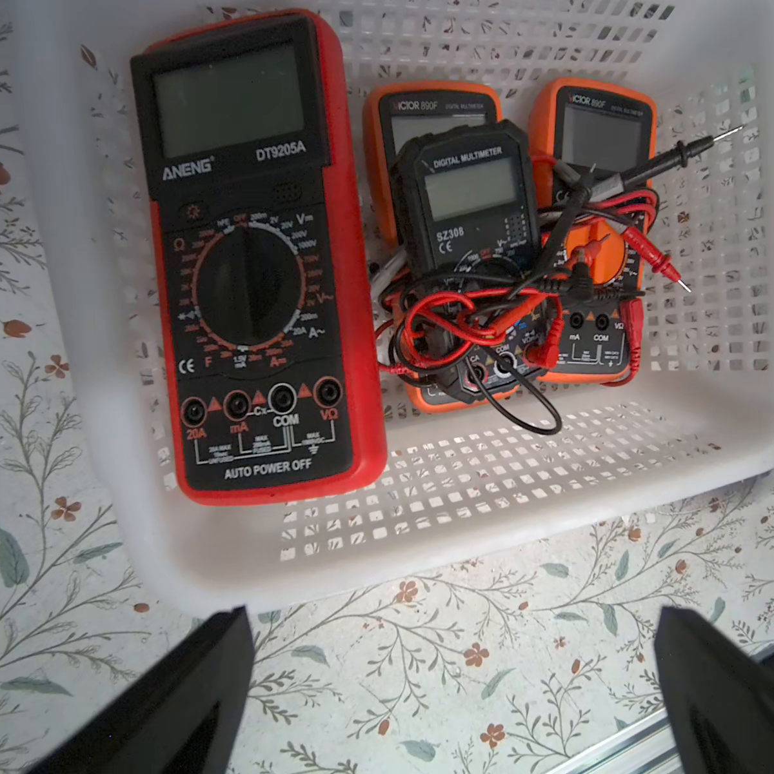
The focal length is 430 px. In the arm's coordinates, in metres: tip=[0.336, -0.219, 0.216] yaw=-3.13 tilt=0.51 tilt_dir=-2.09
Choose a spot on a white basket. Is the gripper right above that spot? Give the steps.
White basket: pixel (480, 487)
Spot straight below the gripper: (364, 457)
Gap right in the picture ~ 0.056 m
Gap up in the picture ~ -0.007 m
Picture right, in the arm's axes = (cos(yaw), sin(yaw)) = (cos(-3.13), sin(-3.13)) = (-1.000, -0.012)
Picture up, in the arm's axes = (-sin(yaw), cos(yaw)) = (0.012, -1.000)
Move = gap right * picture right + gap up * picture up = 0.056 * (-1.000, -0.012) + (-0.007) * (0.012, -1.000) = (-0.056, 0.006) m
Target = tip + move = (0.336, -0.219) + (-0.056, 0.006) = (0.280, -0.213) m
Distance to move = sqrt((-0.056)**2 + 0.006**2) = 0.056 m
Lined up (within 0.02 m)? 0.056 >= 0.02, so no
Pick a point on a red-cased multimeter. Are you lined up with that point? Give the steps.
Red-cased multimeter: pixel (239, 87)
Spot straight below the gripper: (364, 457)
Gap right in the picture ~ -0.056 m
Gap up in the picture ~ 0.161 m
Picture right, in the arm's axes = (cos(yaw), sin(yaw)) = (cos(-3.13), sin(-3.13)) = (-1.000, -0.012)
Picture up, in the arm's axes = (-sin(yaw), cos(yaw)) = (0.012, -1.000)
Move = gap right * picture right + gap up * picture up = -0.056 * (-1.000, -0.012) + 0.161 * (0.012, -1.000) = (0.058, -0.160) m
Target = tip + move = (0.336, -0.219) + (0.058, -0.160) = (0.394, -0.379) m
Distance to move = sqrt(0.058**2 + (-0.160)**2) = 0.170 m
Lined up (within 0.02 m)? 0.170 >= 0.02, so no
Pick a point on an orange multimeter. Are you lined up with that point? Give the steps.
Orange multimeter: pixel (592, 122)
Spot straight below the gripper: (364, 457)
Gap right in the picture ~ 0.136 m
Gap up in the picture ~ 0.196 m
Picture right, in the arm's axes = (cos(yaw), sin(yaw)) = (cos(-3.13), sin(-3.13)) = (-1.000, -0.012)
Picture up, in the arm's axes = (-sin(yaw), cos(yaw)) = (0.012, -1.000)
Move = gap right * picture right + gap up * picture up = 0.136 * (-1.000, -0.012) + 0.196 * (0.012, -1.000) = (-0.134, -0.198) m
Target = tip + move = (0.336, -0.219) + (-0.134, -0.198) = (0.202, -0.417) m
Distance to move = sqrt((-0.134)**2 + (-0.198)**2) = 0.239 m
Lined up (within 0.02 m)? 0.239 >= 0.02, so no
